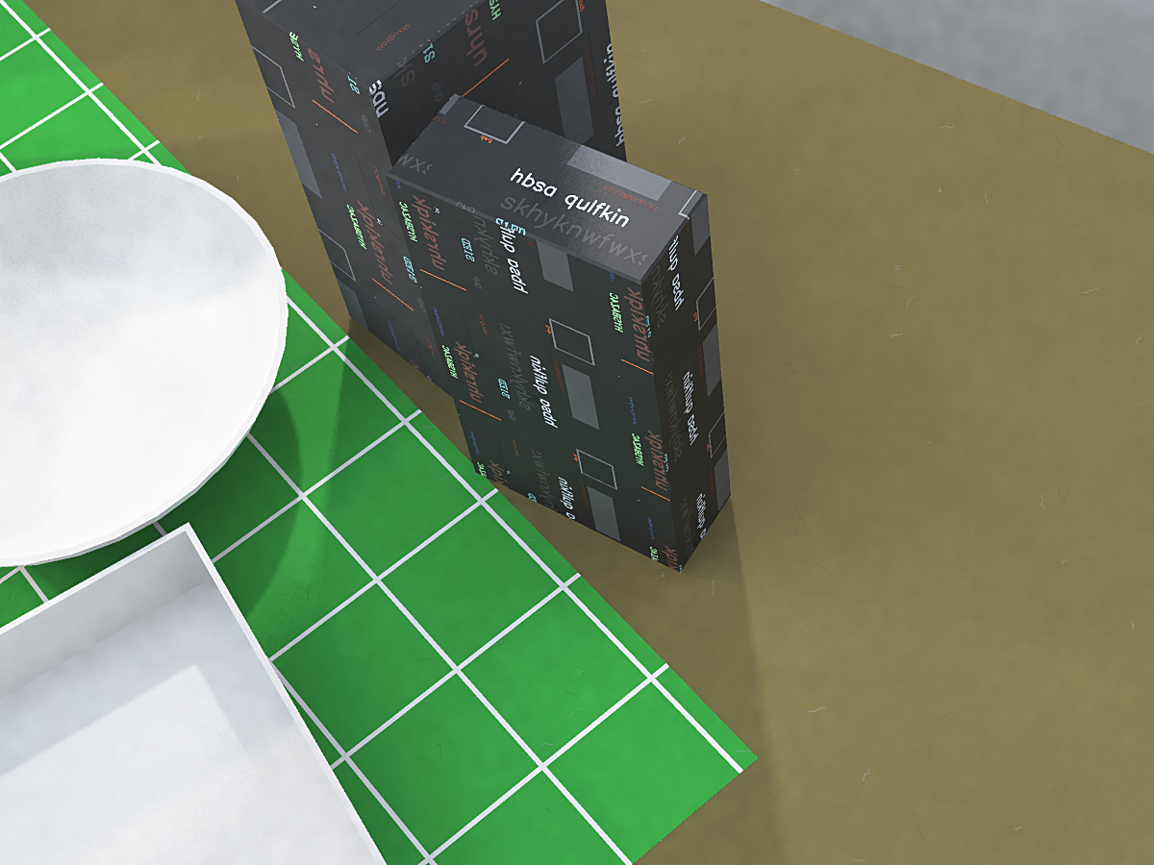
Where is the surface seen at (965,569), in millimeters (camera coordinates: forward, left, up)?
(622, -133, -47)

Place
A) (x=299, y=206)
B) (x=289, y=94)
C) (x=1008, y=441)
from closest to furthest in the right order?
(x=289, y=94) < (x=1008, y=441) < (x=299, y=206)

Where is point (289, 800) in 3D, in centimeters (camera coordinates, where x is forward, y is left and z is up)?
(60.0, 9.5, -12.2)

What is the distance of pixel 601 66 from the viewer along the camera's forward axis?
2.035ft

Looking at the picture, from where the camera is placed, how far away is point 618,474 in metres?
0.597

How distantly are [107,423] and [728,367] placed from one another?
237mm

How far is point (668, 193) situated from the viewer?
0.509m

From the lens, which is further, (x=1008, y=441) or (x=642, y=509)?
(x=1008, y=441)

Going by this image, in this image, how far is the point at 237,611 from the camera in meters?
0.602

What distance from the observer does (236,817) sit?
0.599 meters

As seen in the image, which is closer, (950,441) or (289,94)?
(289,94)

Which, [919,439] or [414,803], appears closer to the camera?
[414,803]

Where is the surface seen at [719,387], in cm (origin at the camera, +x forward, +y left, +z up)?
(58.7, -4.6, 1.5)

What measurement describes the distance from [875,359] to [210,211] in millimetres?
261

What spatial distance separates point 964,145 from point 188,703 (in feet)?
1.212

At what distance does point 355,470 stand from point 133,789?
5.52 inches

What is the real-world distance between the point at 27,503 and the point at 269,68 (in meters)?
0.198

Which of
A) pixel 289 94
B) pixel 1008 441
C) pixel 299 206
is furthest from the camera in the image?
pixel 299 206

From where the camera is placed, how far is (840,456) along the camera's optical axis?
2.138 ft

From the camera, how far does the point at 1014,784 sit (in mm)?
579

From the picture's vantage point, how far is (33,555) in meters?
0.634

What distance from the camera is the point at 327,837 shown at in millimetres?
591

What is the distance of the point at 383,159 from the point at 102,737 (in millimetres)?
222
